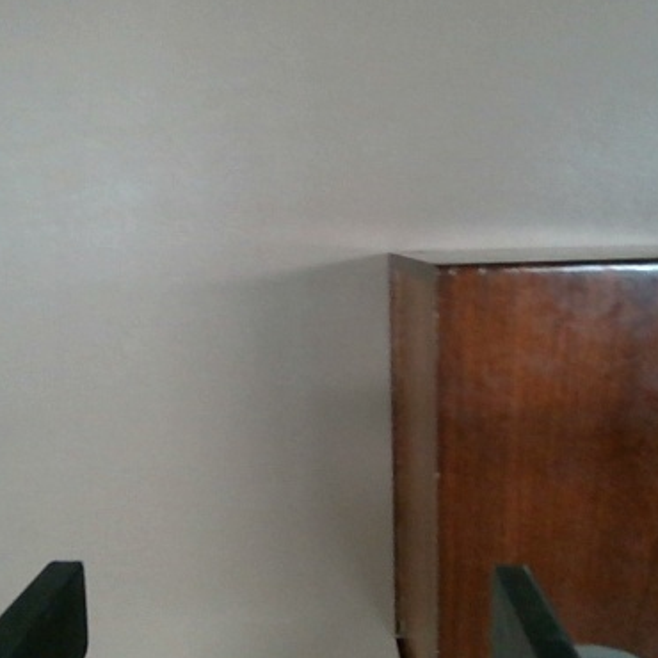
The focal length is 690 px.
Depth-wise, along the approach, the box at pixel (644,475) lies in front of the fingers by 214 millimeters.
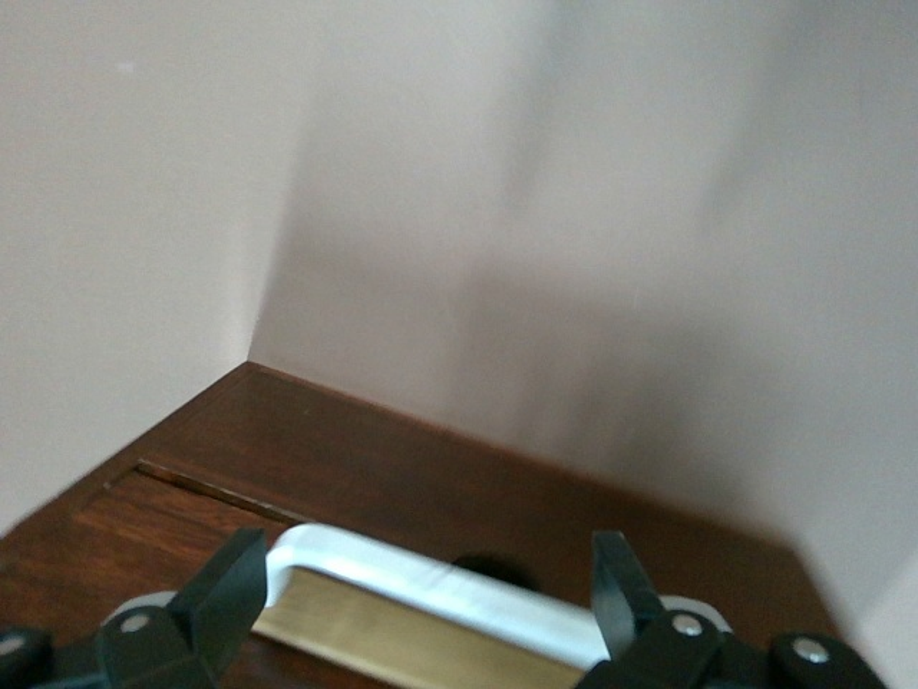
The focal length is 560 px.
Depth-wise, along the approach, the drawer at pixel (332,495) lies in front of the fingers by 84 millimeters.
